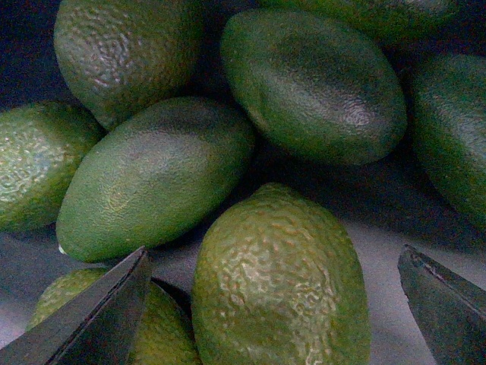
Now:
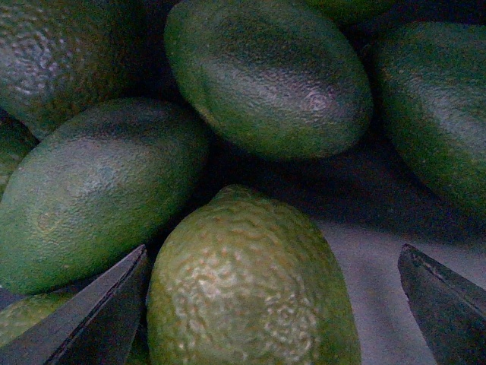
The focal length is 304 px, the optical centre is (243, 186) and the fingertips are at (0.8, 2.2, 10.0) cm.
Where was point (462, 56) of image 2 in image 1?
out of view
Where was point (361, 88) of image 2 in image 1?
[399, 109]
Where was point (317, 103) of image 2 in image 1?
[361, 118]
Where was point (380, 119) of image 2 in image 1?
[410, 136]
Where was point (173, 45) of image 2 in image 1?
[234, 53]
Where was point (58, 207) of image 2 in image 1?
[130, 188]
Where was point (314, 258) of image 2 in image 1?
[340, 256]
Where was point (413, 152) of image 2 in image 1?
[437, 168]
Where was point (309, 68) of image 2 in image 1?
[358, 89]
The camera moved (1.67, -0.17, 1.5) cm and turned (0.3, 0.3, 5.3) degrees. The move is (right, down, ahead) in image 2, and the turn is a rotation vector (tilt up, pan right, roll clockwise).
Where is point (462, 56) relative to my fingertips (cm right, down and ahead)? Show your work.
Match in image 1: out of view, so can't triangulate
Depth by eye: about 9.2 cm
Right of the camera: about 6.8 cm
Down from the camera: about -4.0 cm
From the fingertips = (right, down, depth) - fingertips = (6.8, -4.0, 9.2) - (0.8, 2.2, 10.0) = (6.0, -6.2, -0.8) cm
Between the fingers? no
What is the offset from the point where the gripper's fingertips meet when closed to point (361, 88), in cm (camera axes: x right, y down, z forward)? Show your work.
Match in image 1: (399, 109)
Lens distortion: small
Corrected for the turn = (399, 109) rotated by (-0.3, -0.3, -5.3) degrees = (389, 97)
Shift in x = 389 - 361 = 28 px
Pixels from centre = 389 - 243 = 146 px
Depth = (focal length * move right - pixels from centre * move ahead) / shift = (304 * 1.67 - 146 * 1.5) / 28 = (507.68 - 219) / 28 = 288.68 / 28 = 10.3 cm
Right of the camera = (x - centre x) * depth / focal length = (361 - 243) * 10.3 / 304 = 4.0 cm
Down from the camera = (y - centre y) * depth / focal length = (88 - 186) * 10.3 / 304 = -3.3 cm
From the fingertips = (right, down, depth) - fingertips = (4.0, -3.3, 10.3) - (0.8, 2.2, 10.0) = (3.2, -5.5, 0.3) cm
Between the fingers? no
